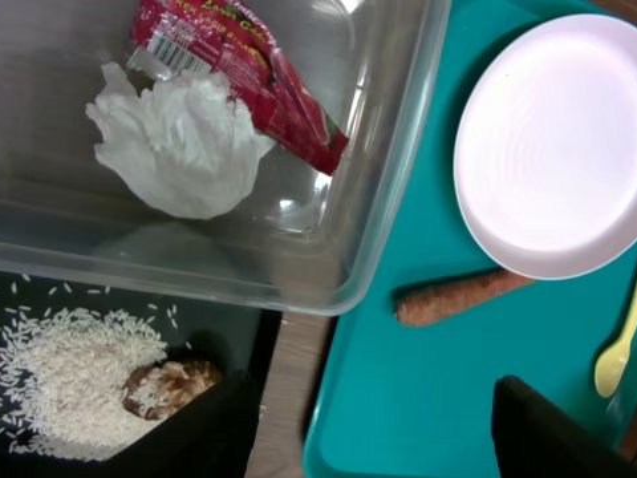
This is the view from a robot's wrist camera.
<question>Let me know if the plate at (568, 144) or the red wrapper is nearer to the fingertips.</question>
<answer>It's the red wrapper.</answer>
